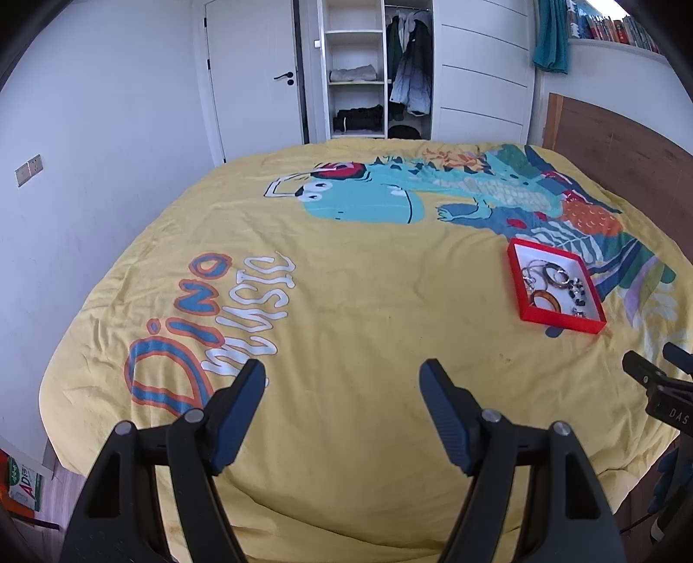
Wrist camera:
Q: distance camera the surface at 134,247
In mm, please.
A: Estimated at 630 millimetres.
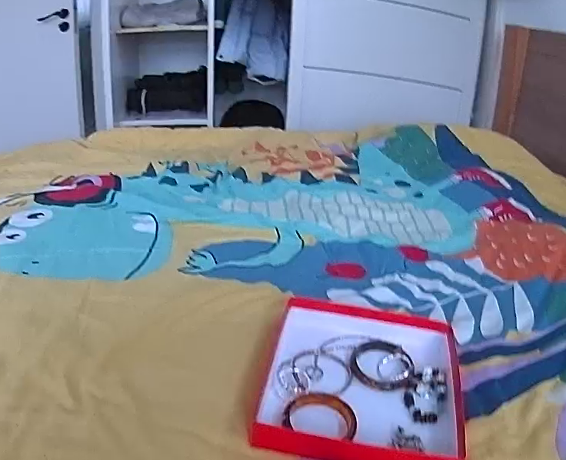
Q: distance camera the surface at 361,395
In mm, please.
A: Estimated at 486 millimetres.
